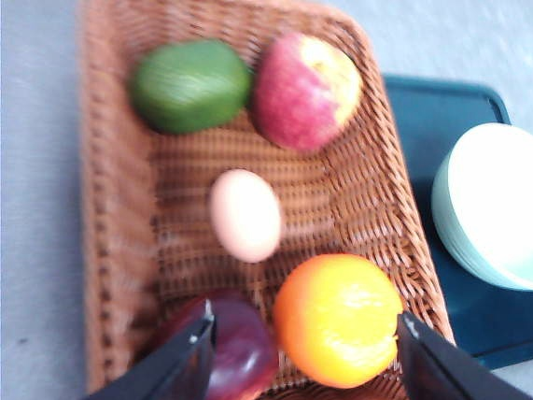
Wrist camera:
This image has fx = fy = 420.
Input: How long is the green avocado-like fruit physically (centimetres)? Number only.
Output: 7.7
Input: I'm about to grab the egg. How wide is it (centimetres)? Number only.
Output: 4.5
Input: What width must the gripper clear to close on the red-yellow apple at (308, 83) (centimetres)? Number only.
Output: 7.0
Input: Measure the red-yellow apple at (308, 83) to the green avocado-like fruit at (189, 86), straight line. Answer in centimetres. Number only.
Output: 7.3
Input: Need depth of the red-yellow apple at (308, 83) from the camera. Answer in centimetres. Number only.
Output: 26.8
